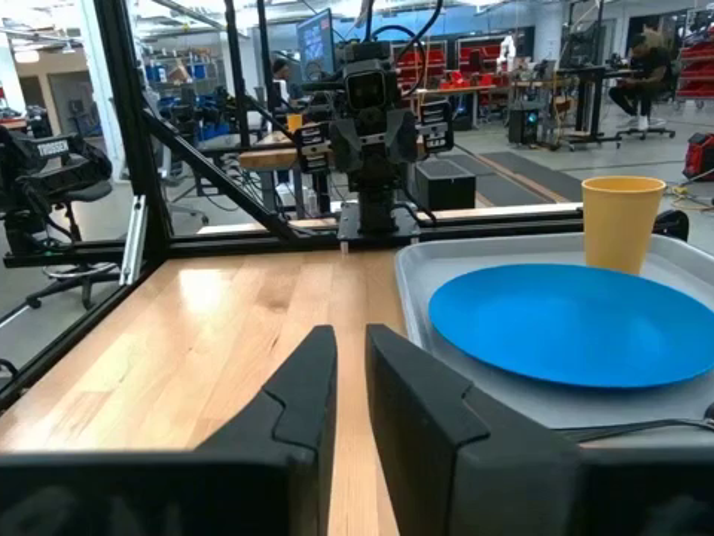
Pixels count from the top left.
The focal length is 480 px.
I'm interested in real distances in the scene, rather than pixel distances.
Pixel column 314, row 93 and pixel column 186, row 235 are 33.4 cm apart.
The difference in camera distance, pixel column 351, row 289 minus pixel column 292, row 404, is 53.4 cm.
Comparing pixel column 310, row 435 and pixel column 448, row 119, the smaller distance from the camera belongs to pixel column 310, row 435.
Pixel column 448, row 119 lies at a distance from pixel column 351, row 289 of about 23.4 cm.
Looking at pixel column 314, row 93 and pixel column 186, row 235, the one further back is pixel column 186, row 235.
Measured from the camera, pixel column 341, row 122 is 56.0 cm away.
